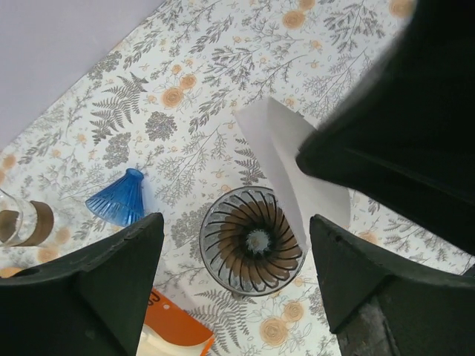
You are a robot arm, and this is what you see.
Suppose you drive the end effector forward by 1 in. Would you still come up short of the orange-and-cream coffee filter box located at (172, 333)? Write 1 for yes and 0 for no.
0
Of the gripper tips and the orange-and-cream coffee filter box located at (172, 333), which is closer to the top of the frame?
The gripper tips are nearer the top of the frame than the orange-and-cream coffee filter box located at (172, 333).
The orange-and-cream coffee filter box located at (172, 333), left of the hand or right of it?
It's left for the orange-and-cream coffee filter box located at (172, 333).
